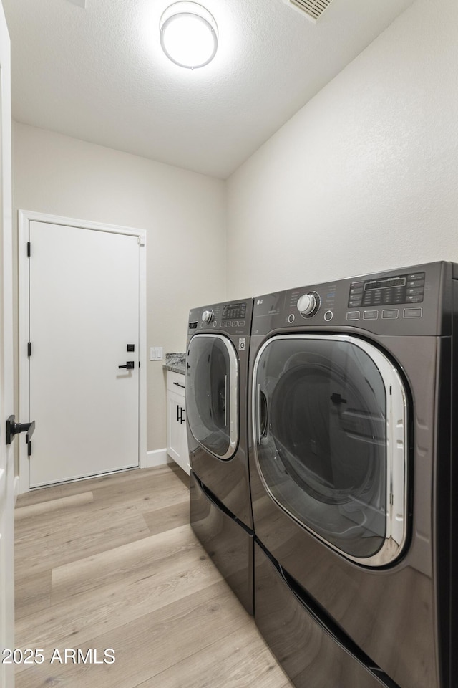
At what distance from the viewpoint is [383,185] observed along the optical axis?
1.60 meters

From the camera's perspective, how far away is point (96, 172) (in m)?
2.54

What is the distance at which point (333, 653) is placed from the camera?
868 millimetres

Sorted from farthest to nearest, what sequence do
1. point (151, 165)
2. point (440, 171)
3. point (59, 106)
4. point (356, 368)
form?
point (151, 165) > point (59, 106) > point (440, 171) > point (356, 368)

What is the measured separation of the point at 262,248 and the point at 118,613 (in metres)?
2.43

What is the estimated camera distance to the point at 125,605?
137 centimetres

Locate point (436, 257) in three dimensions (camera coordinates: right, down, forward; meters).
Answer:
(0.92, -0.38, 1.37)

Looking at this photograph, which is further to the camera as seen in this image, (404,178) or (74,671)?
(404,178)

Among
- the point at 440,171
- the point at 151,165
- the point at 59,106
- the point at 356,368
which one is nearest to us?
the point at 356,368

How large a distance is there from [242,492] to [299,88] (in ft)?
7.78

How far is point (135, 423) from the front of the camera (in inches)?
107

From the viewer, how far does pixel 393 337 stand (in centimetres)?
69

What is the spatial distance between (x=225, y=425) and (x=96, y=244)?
1968 mm

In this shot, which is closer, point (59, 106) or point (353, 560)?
point (353, 560)

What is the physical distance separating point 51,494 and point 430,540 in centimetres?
252

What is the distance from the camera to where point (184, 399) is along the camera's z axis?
242 cm

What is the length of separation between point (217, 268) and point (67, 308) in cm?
143

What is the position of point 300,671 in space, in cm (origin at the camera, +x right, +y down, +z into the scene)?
(23, 106, 100)

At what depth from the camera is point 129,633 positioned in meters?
1.24

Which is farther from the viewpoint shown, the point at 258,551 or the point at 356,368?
the point at 258,551

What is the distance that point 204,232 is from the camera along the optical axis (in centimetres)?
305

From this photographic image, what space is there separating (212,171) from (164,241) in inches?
33.2

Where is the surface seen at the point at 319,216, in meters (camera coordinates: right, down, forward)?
(0.58, -0.82, 2.00)
